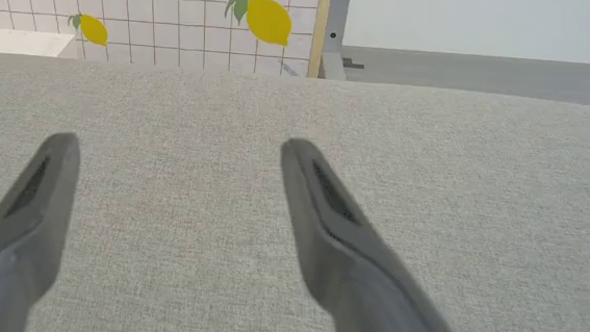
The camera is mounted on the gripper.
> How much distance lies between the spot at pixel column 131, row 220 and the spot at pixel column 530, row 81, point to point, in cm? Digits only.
109.3
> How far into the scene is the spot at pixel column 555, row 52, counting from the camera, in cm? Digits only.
115.2
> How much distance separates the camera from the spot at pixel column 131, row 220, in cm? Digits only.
28.2
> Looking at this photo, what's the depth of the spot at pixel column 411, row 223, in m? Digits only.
0.320
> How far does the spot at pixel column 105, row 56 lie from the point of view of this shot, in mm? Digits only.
949
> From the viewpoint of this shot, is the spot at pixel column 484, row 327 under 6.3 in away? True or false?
false
